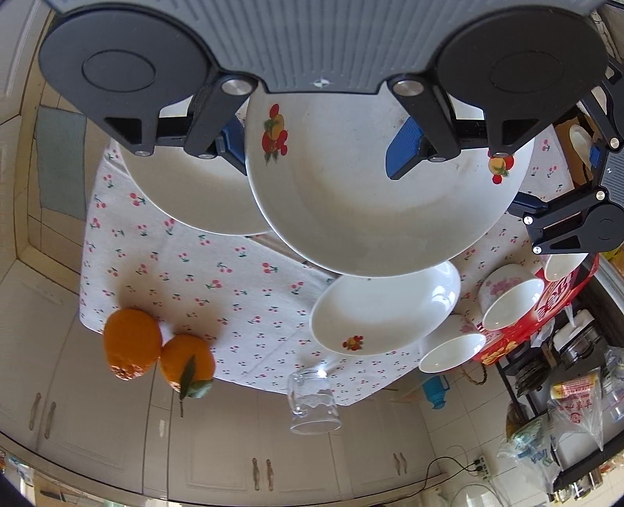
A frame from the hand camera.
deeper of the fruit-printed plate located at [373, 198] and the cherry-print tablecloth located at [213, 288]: The cherry-print tablecloth.
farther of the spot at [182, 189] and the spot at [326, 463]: The spot at [326, 463].
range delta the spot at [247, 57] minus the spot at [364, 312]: -31.7 cm.
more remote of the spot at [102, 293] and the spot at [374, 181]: The spot at [102, 293].
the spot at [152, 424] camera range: 72.3 cm.
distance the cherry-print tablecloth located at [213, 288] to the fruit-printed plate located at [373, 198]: 21.7 cm.
